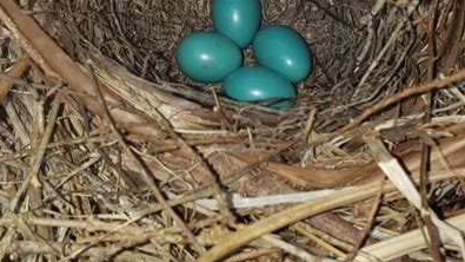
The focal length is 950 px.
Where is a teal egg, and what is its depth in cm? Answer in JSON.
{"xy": [259, 86], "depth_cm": 30.9}
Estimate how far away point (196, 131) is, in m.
0.263
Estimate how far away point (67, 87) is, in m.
0.266
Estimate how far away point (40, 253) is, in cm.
25.1
